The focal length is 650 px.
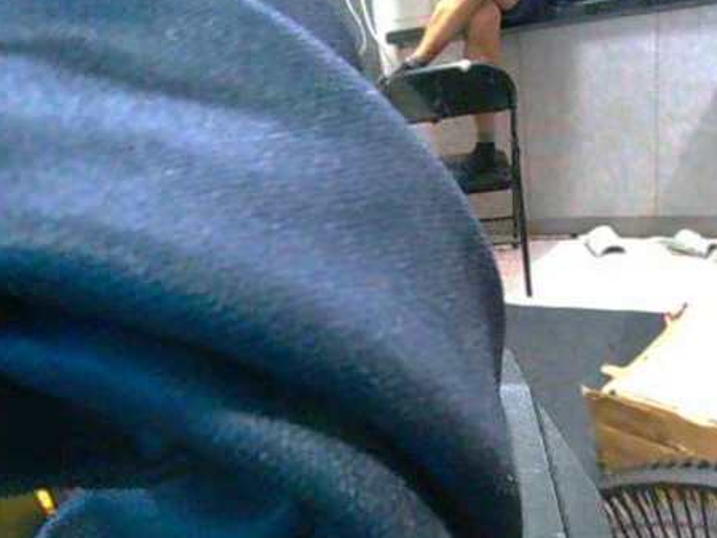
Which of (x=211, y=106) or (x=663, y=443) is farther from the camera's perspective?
(x=663, y=443)

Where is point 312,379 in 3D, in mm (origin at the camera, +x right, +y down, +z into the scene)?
(-4, 10, 57)

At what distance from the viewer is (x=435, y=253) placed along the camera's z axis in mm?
64

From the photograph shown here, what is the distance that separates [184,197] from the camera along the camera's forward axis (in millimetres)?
57

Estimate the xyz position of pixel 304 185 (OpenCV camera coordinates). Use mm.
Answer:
(-5, -8, 60)

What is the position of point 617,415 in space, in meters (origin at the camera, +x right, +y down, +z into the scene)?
(0.455, 0.258, 1.135)

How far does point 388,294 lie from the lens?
0.06 m

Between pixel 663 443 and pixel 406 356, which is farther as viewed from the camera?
pixel 663 443

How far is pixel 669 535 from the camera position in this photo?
0.41m

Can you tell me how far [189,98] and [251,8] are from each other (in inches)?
0.40

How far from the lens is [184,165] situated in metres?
0.06

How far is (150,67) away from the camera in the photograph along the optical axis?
6.1 centimetres

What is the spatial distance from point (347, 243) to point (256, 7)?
2.4cm

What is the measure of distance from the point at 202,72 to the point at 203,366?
2.7 cm

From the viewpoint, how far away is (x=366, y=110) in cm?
6.4

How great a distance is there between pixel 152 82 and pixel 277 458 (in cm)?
3.7

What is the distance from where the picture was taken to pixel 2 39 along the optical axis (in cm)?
6.2

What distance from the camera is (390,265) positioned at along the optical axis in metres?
0.06
